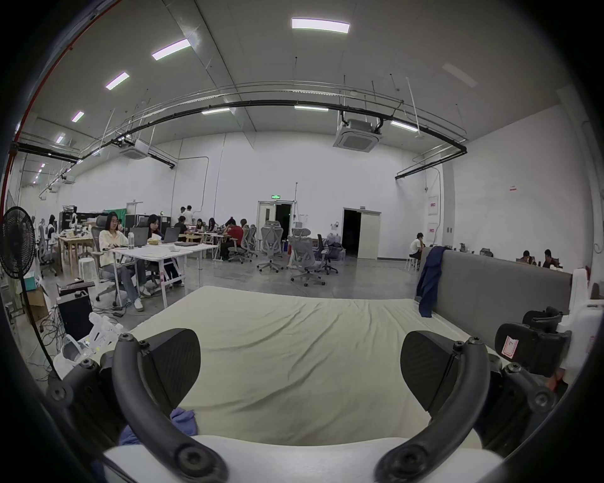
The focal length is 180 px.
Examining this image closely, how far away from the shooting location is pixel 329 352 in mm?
737

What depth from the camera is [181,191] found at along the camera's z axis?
23.691 ft

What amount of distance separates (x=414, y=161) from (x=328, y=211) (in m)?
5.191

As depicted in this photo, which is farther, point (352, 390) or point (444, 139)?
point (444, 139)

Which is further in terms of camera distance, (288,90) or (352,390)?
(288,90)

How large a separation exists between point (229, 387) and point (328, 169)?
7.805m

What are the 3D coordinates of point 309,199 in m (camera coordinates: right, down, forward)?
(0.293, -1.776, 7.310)

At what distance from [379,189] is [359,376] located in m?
7.979

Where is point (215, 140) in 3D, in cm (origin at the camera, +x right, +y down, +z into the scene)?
(-413.4, -491.1, 705.0)

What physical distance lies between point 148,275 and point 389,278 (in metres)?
5.179

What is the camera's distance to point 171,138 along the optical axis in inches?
261.15

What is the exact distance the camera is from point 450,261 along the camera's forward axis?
1031mm

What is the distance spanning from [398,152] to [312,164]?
4283 mm

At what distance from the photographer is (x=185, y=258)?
1.585 meters

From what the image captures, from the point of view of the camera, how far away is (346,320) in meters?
1.082

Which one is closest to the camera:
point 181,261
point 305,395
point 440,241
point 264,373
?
point 305,395

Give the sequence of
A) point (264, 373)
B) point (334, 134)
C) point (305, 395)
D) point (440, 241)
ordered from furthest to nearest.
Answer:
point (334, 134)
point (440, 241)
point (264, 373)
point (305, 395)

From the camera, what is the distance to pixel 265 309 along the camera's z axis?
1.163 m

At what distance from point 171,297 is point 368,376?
2580mm

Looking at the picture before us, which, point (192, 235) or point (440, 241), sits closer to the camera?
point (192, 235)

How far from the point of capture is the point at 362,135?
346.6 centimetres

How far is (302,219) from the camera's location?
7.369 metres

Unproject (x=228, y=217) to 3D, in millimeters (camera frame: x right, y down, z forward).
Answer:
(-3197, -1106, 7347)
